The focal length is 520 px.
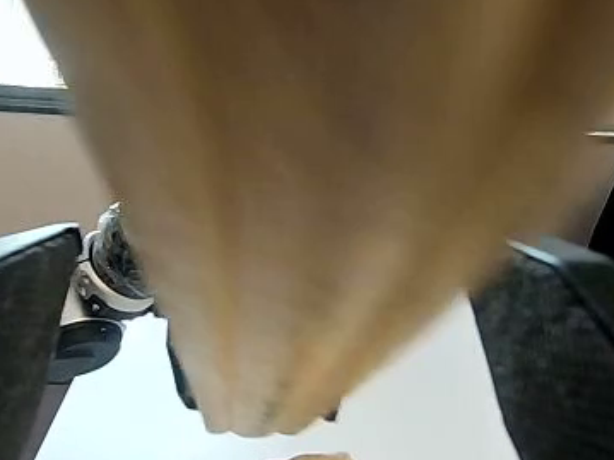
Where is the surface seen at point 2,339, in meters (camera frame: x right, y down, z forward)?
(-0.045, 0.016, 0.076)

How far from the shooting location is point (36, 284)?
0.279 ft

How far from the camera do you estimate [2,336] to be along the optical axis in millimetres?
76

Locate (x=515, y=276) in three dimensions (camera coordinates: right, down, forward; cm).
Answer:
(3.0, 0.7, 7.6)

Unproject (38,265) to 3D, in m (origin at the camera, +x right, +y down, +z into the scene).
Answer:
(-0.045, 0.006, 0.086)

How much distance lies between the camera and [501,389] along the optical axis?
84 millimetres

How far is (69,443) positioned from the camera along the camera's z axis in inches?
19.69

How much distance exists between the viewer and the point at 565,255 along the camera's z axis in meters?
0.07

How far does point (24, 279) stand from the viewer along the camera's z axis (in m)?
0.08

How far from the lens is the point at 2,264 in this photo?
0.08 metres

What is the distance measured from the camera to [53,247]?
9.3 cm

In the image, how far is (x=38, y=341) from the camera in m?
0.09
